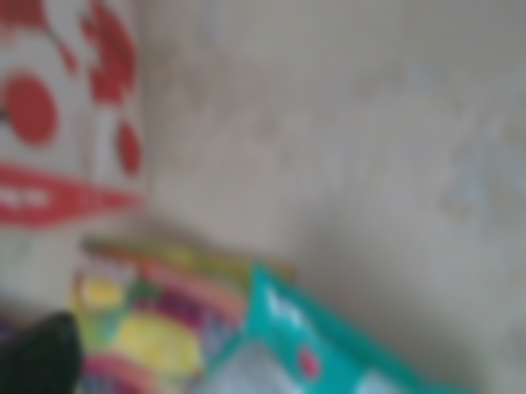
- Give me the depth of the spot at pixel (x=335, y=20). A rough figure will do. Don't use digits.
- three hundred twelve millimetres
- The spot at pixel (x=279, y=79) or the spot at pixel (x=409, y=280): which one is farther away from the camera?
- the spot at pixel (x=279, y=79)
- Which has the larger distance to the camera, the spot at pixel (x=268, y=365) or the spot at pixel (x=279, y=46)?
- the spot at pixel (x=279, y=46)
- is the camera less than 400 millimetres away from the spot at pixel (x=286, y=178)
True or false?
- true
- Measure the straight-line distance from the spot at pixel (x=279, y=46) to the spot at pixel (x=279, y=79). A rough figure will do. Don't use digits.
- twenty-four millimetres
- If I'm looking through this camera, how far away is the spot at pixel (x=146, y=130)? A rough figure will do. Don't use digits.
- three hundred sixty-one millimetres
